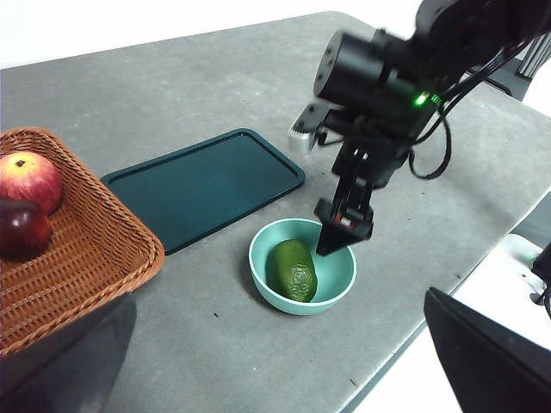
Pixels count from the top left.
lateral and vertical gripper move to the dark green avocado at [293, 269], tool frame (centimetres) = 1 to the right, then 14 down
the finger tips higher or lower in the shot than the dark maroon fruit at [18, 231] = lower
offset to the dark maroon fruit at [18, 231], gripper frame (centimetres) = 27 to the left, then 9 down, then 26 forward
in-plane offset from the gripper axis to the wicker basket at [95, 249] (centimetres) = 21 to the left, then 13 down
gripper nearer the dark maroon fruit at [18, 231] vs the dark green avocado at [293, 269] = dark green avocado
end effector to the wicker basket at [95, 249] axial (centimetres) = 30
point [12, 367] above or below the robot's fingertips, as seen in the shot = below
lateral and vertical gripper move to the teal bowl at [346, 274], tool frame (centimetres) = 7 to the right, then 15 down
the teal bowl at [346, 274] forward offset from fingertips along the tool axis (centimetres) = 28
